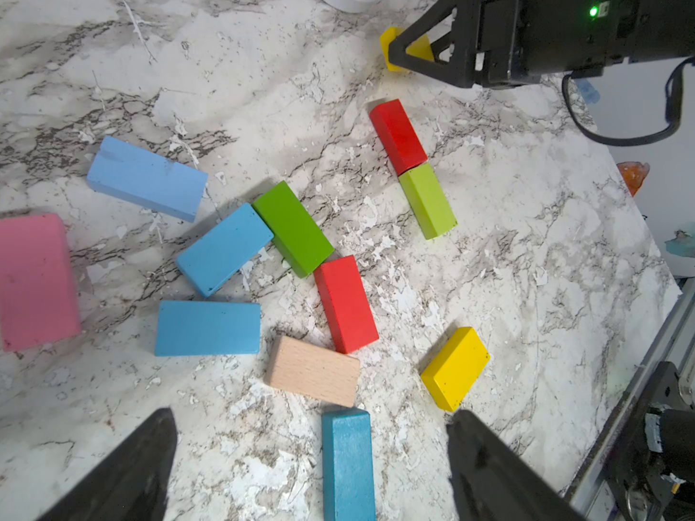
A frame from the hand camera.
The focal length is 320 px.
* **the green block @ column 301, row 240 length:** 5.9 cm
